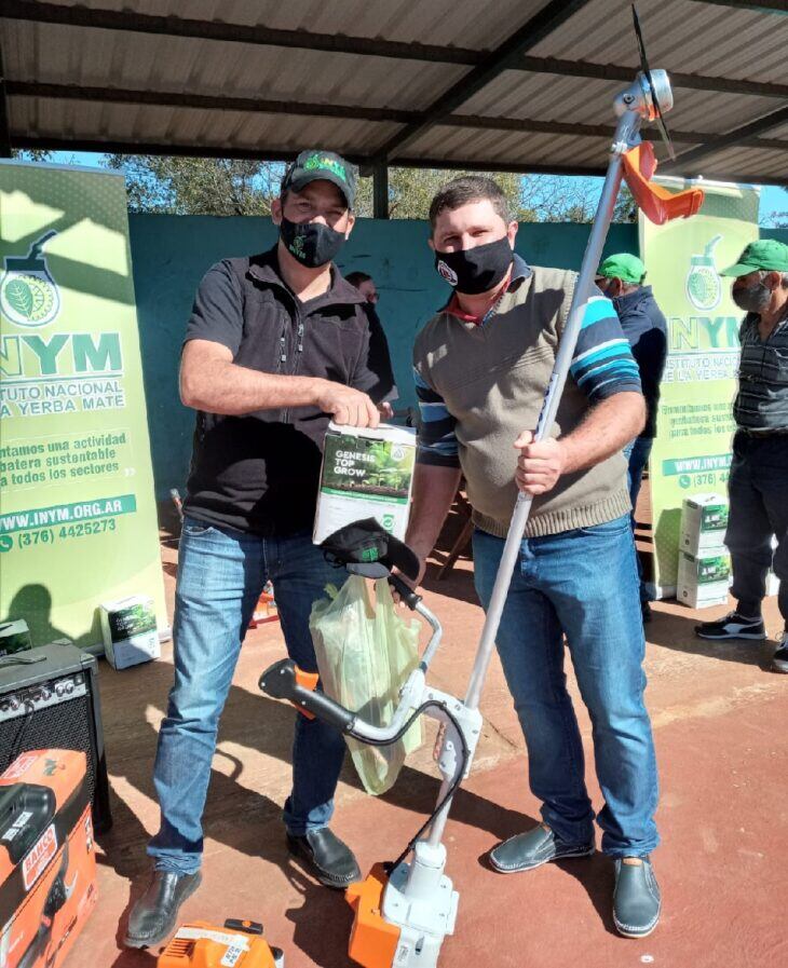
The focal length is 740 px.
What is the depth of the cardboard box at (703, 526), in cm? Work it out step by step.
Endpoints: (702, 494), (702, 557)
Actual size ≈ 38.1 cm
Apparent size = 557 − 494 = 63 px
Distance = focal length × actual size ÷ apparent size = 740 × 38.1 ÷ 63 = 447.5 cm
